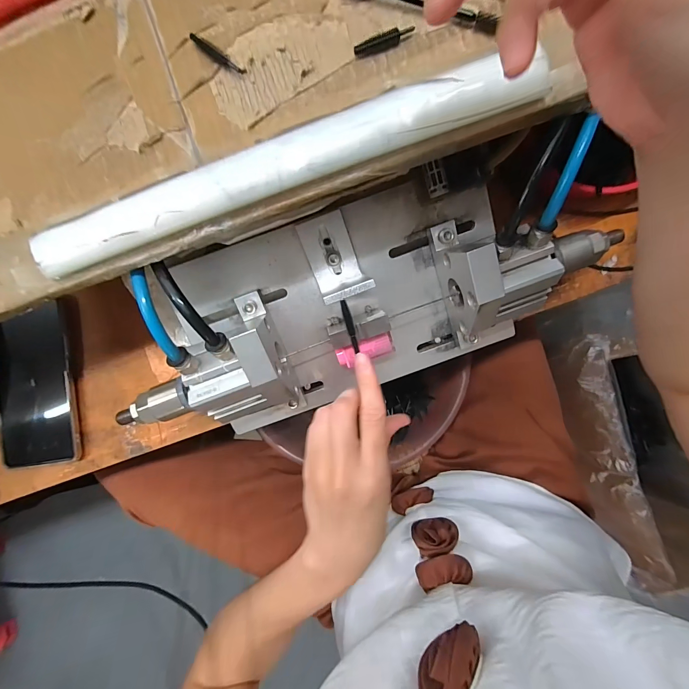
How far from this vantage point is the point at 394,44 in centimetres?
18.4

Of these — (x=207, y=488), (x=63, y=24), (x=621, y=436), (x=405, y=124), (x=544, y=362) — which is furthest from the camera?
(x=621, y=436)

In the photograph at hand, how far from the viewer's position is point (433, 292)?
0.293 metres

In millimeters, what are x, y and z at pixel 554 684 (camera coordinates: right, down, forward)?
(106, 172, 168)

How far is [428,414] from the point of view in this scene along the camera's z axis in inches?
20.98

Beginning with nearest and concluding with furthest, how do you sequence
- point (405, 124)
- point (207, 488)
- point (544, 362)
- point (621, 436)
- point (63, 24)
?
point (405, 124)
point (63, 24)
point (207, 488)
point (544, 362)
point (621, 436)

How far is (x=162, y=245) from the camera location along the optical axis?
19.3 cm

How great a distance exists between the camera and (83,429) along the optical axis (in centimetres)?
33.6

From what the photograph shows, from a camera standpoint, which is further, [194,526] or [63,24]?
[194,526]

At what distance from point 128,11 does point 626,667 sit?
17.76 inches

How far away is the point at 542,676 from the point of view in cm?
17.5

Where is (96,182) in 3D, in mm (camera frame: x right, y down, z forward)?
(-146, -95, 196)

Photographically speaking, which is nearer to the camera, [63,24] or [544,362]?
[63,24]

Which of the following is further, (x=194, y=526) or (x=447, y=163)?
(x=194, y=526)

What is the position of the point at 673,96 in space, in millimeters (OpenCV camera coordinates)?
(103, -78, 104)

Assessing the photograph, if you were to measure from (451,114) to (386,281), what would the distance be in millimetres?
133

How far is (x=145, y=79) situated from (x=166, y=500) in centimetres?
43.1

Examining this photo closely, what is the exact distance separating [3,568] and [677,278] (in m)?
1.777

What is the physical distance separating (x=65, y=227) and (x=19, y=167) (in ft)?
0.195

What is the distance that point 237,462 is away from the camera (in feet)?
1.423

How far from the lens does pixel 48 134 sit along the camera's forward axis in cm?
19.7

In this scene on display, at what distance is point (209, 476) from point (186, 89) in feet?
1.298

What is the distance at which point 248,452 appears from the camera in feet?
1.452
